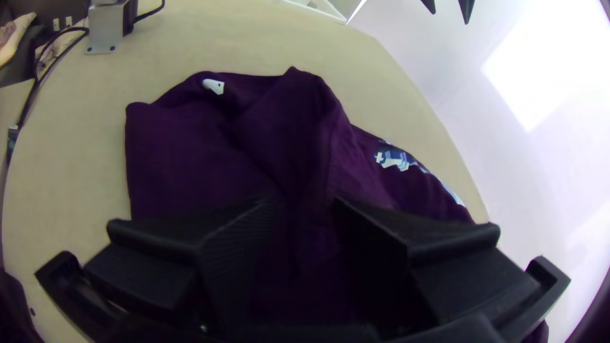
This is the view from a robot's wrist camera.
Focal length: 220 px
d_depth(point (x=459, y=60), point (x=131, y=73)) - 0.342 m
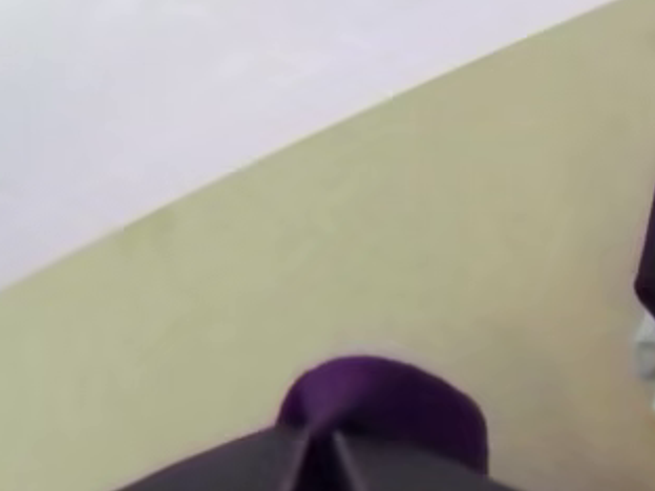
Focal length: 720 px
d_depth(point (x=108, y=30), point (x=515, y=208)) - 0.138 m
